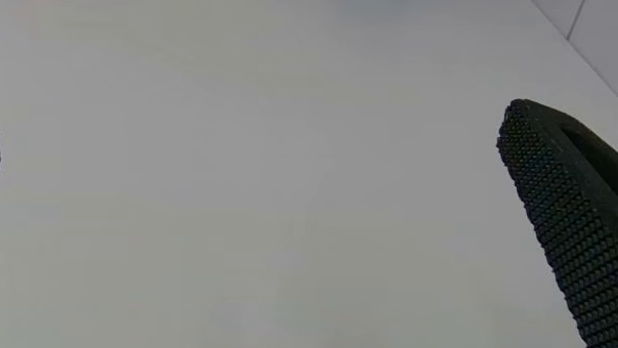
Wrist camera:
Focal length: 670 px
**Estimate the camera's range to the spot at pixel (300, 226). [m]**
0.309

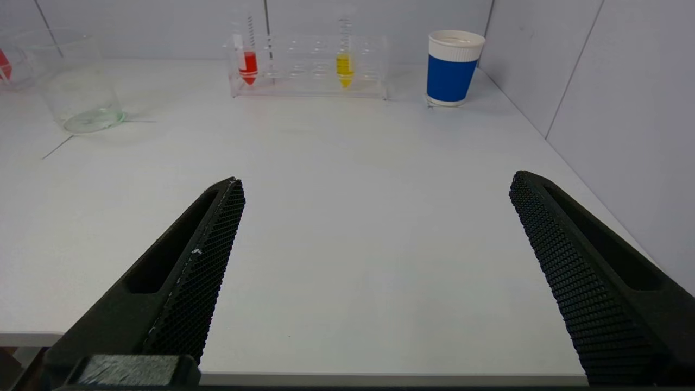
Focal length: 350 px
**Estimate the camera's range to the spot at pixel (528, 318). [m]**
0.246

